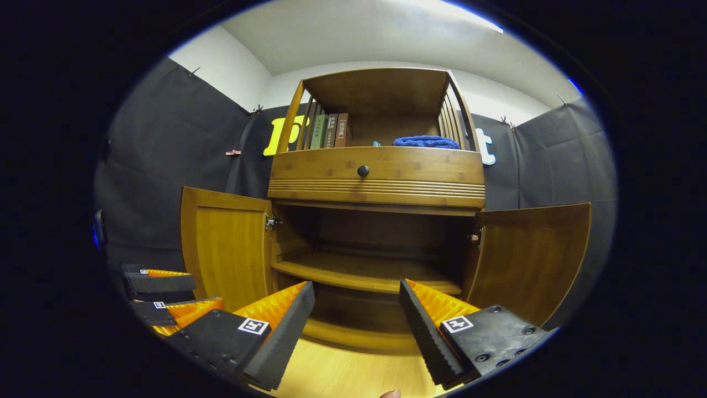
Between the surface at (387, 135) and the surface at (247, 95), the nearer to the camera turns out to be the surface at (387, 135).
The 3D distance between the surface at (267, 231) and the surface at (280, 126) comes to 83.1cm.
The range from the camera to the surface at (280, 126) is 93.0cm.
